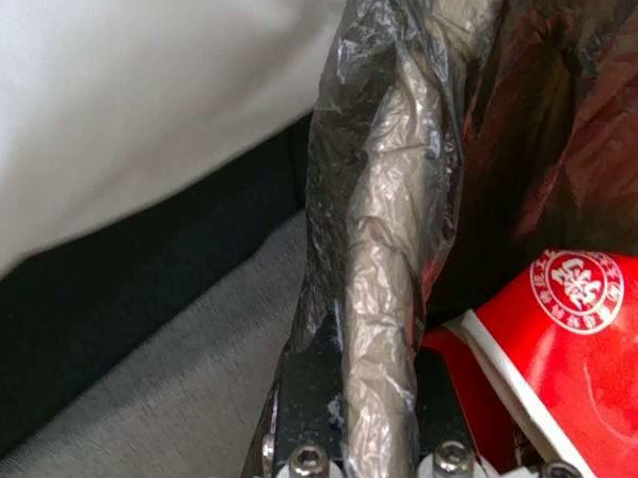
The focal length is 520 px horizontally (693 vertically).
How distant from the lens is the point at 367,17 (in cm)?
12.7

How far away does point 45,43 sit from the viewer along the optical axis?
14.2 centimetres

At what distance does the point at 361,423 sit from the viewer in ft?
0.319

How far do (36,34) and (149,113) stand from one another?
0.037m

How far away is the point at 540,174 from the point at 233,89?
0.111 m

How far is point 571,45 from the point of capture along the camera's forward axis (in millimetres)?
163

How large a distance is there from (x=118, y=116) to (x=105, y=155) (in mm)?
10

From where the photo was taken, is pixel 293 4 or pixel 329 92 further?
pixel 293 4

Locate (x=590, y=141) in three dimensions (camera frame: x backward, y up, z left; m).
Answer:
(-0.185, 0.025, -0.095)

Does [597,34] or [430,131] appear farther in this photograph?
[597,34]

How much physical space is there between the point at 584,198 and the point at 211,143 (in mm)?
138

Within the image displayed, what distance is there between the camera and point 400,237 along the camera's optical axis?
107 mm

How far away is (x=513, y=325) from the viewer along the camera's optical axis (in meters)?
0.172

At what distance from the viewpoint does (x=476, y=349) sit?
0.578 feet

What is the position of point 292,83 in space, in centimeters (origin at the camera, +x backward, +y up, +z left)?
(-20.7, 4.5, 1.0)

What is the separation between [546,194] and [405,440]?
12.6cm

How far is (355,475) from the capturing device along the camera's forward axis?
9.5cm

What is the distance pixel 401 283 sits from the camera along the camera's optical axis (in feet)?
0.347

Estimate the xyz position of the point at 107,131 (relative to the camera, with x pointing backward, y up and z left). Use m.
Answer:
(-0.161, 0.024, 0.065)

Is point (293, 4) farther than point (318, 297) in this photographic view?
Yes
